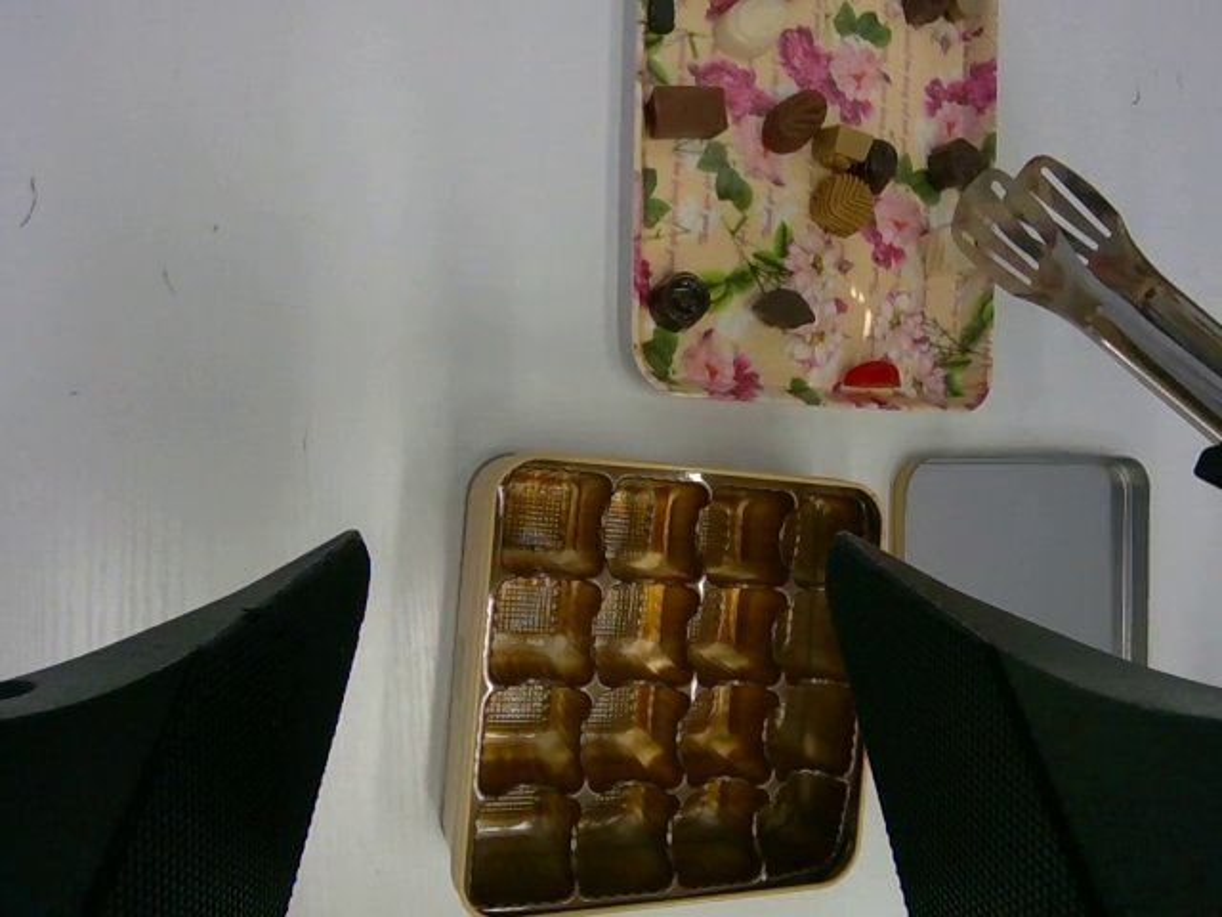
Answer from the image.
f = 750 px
[request] Would the brown block at (684, 111) be narrow enough for fingers opened to 1 centimeter?
Options: No | Yes
[reply] No
[request] As the frame is displayed, does the brown block at (684, 111) sit down or up from the pink flower-patterned tray at (736, 363)?
Options: down | up
[reply] up
